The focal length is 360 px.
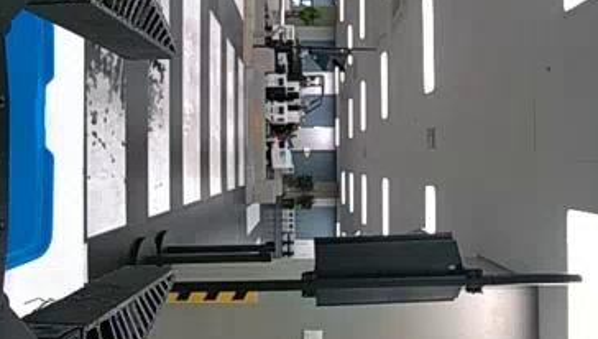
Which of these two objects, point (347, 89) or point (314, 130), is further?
point (314, 130)

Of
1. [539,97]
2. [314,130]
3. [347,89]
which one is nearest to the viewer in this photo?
[539,97]

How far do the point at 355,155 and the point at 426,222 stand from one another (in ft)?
16.85

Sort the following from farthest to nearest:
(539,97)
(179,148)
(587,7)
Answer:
(179,148)
(539,97)
(587,7)

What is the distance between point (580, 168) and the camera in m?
1.97

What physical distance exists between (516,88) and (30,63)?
2.96m

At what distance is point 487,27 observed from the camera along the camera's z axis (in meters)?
3.02

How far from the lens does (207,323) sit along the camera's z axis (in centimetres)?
240.6

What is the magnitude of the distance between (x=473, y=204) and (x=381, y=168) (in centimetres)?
366.4

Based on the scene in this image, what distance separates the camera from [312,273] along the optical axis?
169.1 centimetres

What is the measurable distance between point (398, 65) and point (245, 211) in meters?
3.75

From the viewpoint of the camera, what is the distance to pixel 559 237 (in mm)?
2162

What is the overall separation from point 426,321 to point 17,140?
2.55m

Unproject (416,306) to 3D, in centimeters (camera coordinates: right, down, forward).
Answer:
(79.5, 92.9, 239.6)

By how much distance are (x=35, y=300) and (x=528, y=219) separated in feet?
9.22

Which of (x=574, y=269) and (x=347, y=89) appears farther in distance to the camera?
(x=347, y=89)

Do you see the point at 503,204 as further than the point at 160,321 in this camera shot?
Yes

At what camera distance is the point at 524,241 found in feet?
8.27

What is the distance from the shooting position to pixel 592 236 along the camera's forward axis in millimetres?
1897

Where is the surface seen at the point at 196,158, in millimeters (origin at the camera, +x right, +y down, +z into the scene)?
(-1059, -113, 3700)

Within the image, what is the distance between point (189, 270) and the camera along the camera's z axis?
273.3 centimetres

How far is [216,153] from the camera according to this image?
14.656 ft

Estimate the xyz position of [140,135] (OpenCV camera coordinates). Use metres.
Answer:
(-1.082, -0.232, 2.445)
